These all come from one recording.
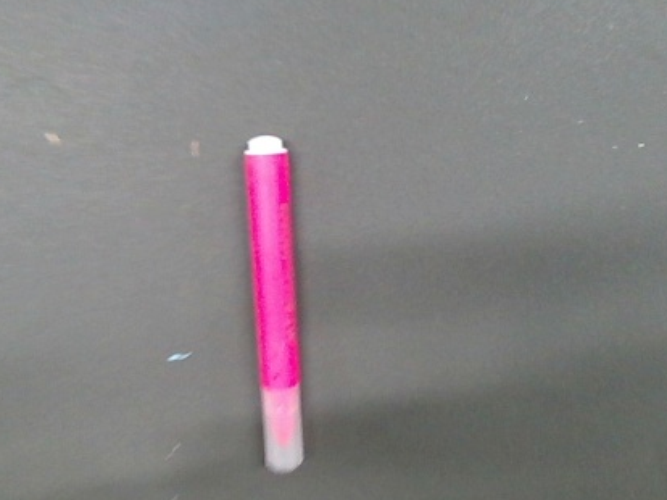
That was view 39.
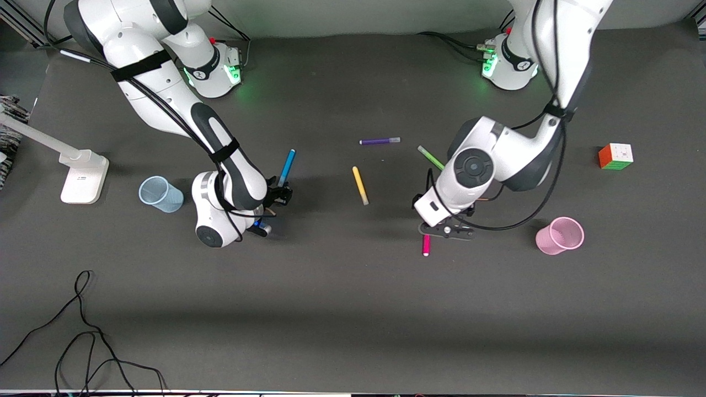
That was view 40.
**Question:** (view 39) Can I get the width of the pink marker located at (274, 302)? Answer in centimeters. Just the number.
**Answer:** 1.7

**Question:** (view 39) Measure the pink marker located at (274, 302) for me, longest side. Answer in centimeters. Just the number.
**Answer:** 13.9

